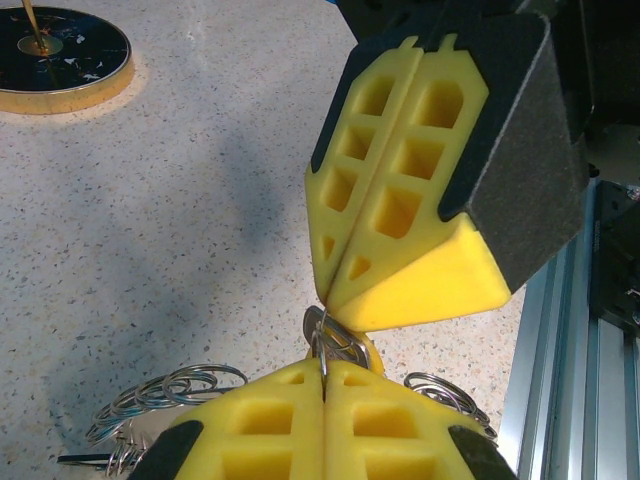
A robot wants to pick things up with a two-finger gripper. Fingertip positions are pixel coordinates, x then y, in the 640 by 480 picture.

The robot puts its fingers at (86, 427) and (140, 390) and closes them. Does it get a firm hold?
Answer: No

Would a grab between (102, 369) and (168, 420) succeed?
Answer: Yes

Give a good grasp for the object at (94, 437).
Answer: [[95, 400], [127, 436]]

